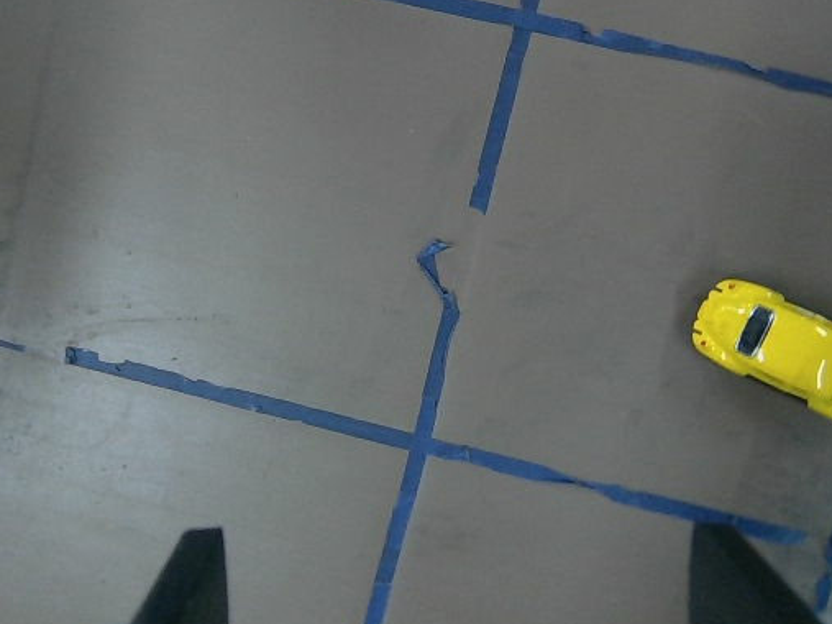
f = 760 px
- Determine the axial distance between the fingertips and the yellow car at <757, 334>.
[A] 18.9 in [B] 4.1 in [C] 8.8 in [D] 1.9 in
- C
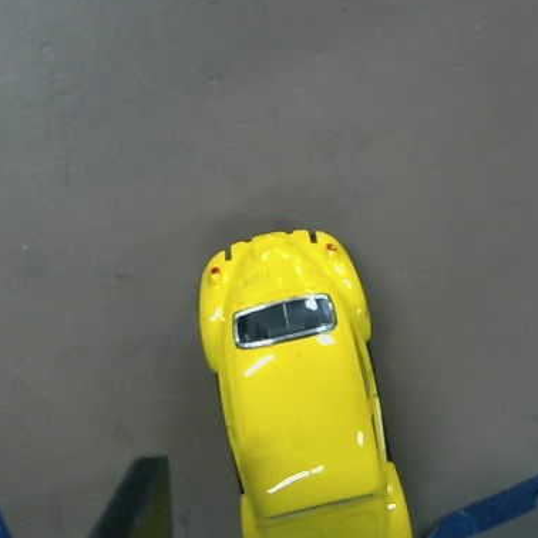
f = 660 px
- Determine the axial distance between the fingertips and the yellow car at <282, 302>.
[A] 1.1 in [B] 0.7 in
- B
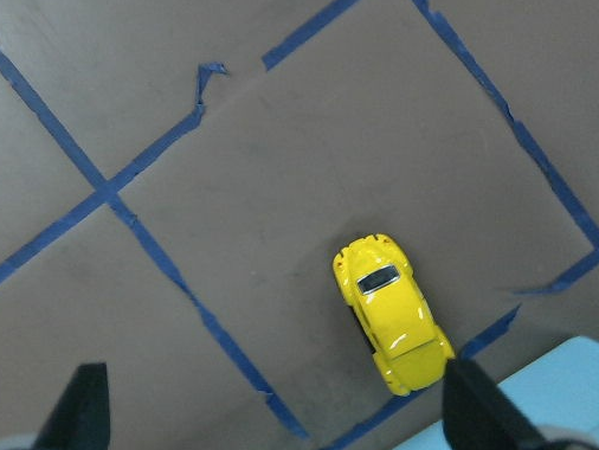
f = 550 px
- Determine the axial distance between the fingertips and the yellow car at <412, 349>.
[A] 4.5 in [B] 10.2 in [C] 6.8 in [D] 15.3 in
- C
